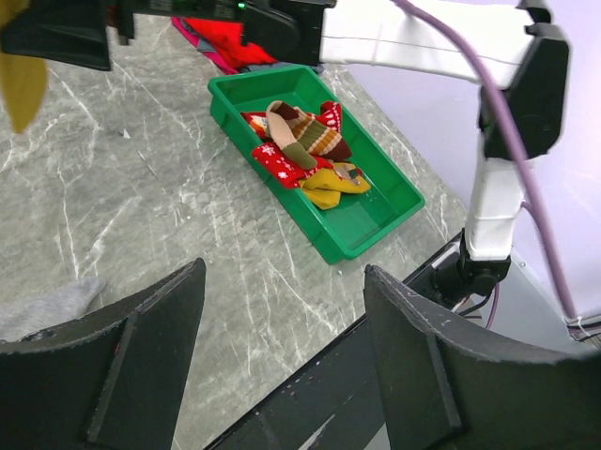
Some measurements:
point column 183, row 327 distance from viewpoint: 4.8 in
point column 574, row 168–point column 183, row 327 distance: 32.1 in
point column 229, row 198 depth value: 22.2 in
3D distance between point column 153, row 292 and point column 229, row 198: 18.3 in
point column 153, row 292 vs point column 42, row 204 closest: point column 153, row 292
